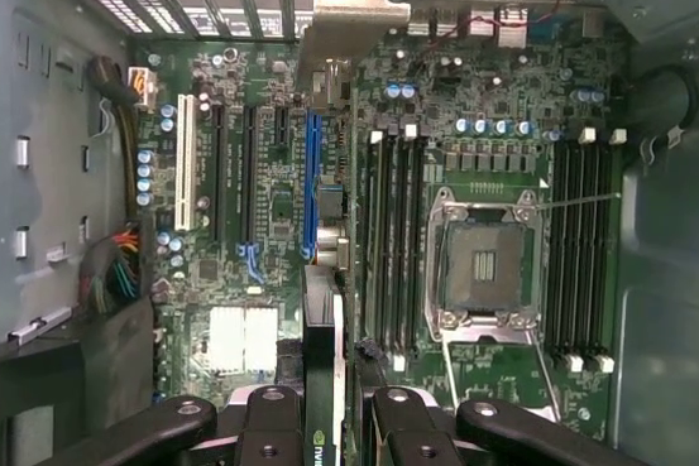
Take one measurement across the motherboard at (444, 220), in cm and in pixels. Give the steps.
True span: about 31.5 cm
Edge pixels: (141, 207), (617, 228)
Span in pixels = sqrt((617 - 141)^2 + (228 - 207)^2) = 476 px
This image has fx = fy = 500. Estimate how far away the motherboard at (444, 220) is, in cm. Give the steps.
Distance = focal length * true span / span in pixels = 500 * 31.5 / 476 = 33.1 cm
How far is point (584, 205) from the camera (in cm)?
32.3
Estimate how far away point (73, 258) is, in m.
0.257
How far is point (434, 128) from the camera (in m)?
0.326
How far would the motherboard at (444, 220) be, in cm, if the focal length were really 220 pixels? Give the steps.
Distance = focal length * true span / span in pixels = 220 * 31.5 / 476 = 14.6 cm
